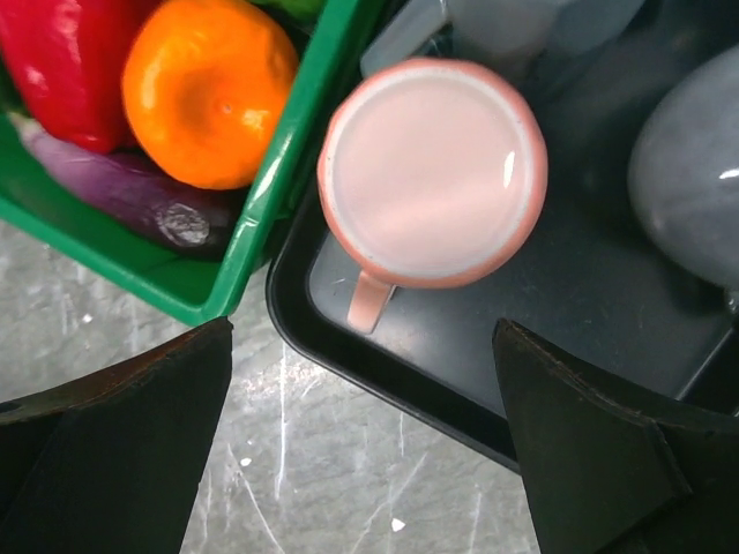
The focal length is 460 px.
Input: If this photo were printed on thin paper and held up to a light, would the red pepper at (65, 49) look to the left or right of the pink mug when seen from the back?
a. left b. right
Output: b
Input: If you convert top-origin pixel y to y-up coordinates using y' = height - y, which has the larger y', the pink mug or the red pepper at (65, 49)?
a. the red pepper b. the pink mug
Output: a
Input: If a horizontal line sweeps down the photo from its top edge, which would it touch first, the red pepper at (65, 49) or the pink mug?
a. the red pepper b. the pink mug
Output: a
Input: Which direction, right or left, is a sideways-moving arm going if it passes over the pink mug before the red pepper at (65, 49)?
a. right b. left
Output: b
